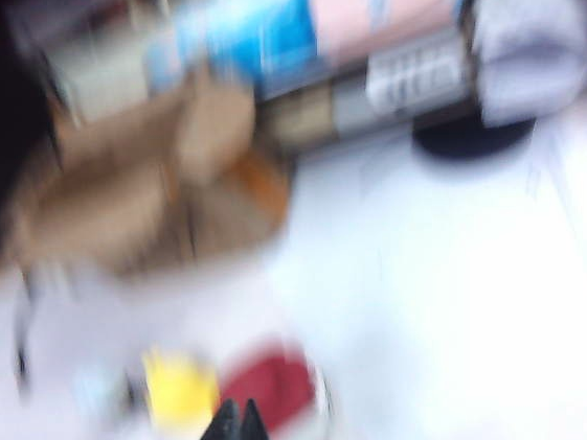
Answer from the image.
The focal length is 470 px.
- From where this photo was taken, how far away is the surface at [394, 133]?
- 47.5 centimeters
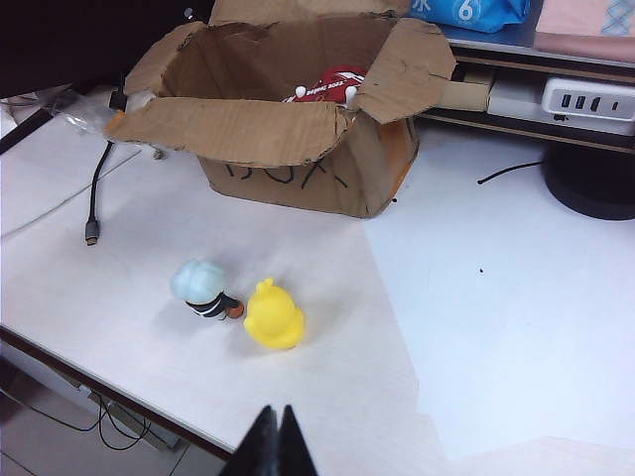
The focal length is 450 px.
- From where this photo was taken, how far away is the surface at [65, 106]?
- 65.3 centimeters
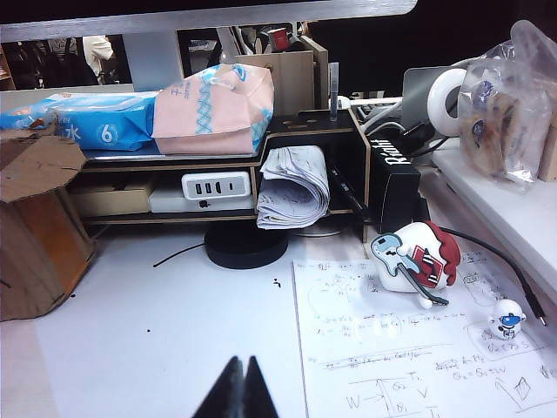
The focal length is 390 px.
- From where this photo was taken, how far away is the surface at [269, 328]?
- 35.5 centimeters
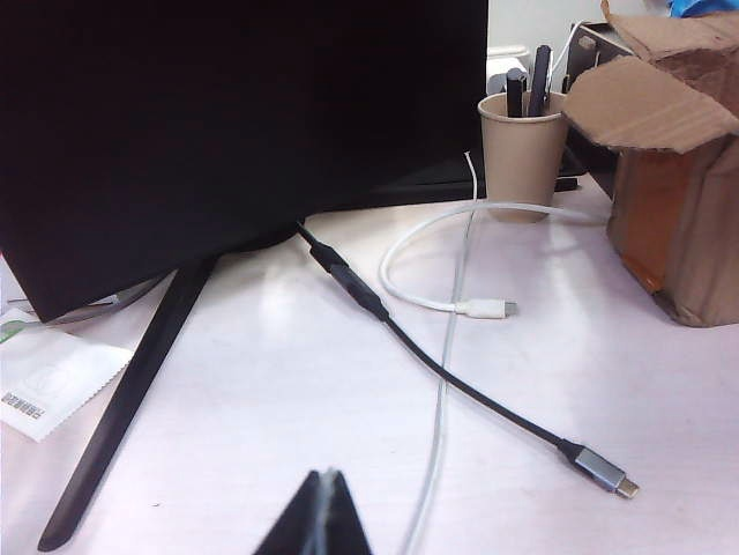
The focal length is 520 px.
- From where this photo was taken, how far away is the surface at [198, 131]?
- 31.5 centimeters
